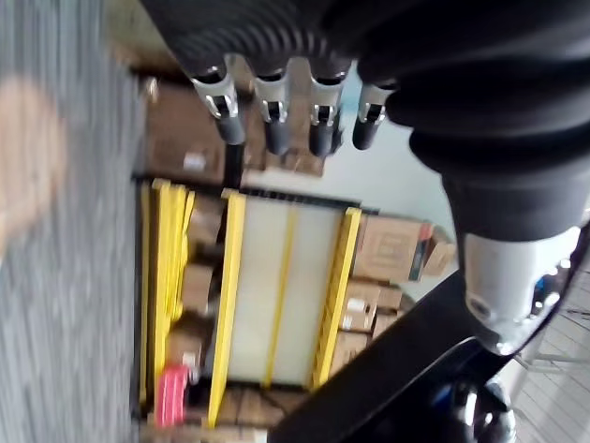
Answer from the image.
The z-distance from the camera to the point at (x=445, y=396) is 21.8 cm.
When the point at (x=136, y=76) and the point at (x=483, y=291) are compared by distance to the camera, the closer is the point at (x=483, y=291).
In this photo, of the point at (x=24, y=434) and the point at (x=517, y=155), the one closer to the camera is the point at (x=517, y=155).
